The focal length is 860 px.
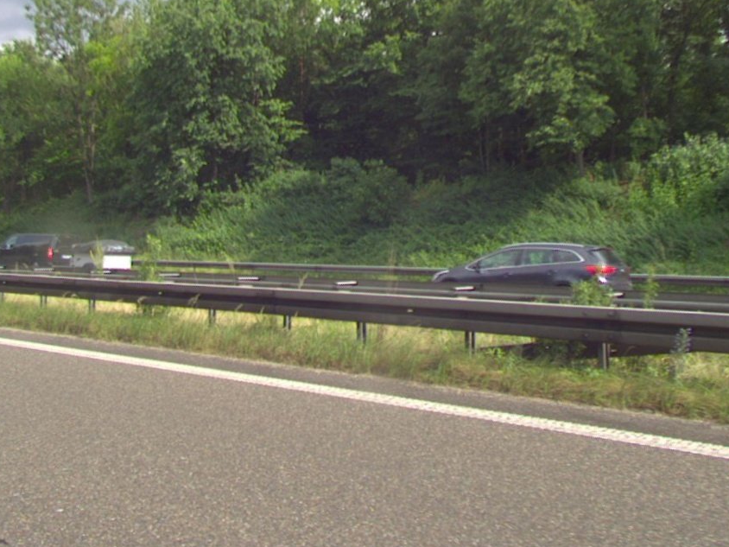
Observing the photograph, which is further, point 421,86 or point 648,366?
point 421,86

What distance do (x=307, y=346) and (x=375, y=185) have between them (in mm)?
32726

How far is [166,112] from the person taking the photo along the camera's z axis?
160 feet

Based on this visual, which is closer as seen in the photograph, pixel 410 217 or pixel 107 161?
pixel 410 217

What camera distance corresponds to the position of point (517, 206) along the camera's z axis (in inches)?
1490

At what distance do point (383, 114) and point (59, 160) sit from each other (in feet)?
81.2

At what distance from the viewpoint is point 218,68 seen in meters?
49.5

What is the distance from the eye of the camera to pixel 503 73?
118 feet

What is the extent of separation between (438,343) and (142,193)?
4393 centimetres

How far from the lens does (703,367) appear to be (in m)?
8.12

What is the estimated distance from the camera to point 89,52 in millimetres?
53539

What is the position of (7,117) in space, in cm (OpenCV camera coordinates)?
(-2620, -1103, 6078)

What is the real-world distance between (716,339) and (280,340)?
4.48 metres

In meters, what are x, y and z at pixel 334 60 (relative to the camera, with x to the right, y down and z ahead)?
(-1.88, -12.75, 52.18)

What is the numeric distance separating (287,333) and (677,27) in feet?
161

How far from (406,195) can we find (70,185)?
33934mm

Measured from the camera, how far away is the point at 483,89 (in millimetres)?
36653

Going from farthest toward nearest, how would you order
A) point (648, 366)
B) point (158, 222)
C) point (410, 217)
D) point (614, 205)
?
point (158, 222) → point (410, 217) → point (614, 205) → point (648, 366)

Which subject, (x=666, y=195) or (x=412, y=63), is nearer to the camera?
(x=666, y=195)

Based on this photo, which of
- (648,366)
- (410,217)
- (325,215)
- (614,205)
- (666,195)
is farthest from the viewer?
(325,215)

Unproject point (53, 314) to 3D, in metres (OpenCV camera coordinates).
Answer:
(-4.52, 0.57, 12.22)

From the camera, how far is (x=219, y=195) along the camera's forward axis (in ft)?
165

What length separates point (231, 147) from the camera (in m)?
51.4
